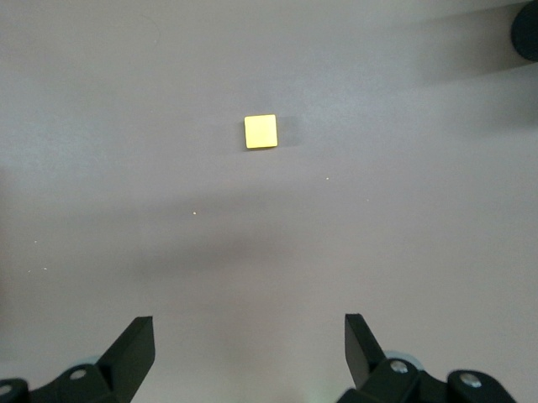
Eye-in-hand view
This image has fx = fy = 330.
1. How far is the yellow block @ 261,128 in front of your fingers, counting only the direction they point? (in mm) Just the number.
377
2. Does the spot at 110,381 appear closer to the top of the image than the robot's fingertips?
no
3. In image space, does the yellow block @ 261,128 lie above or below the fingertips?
above
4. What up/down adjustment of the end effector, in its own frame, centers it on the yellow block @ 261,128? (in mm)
up by 137
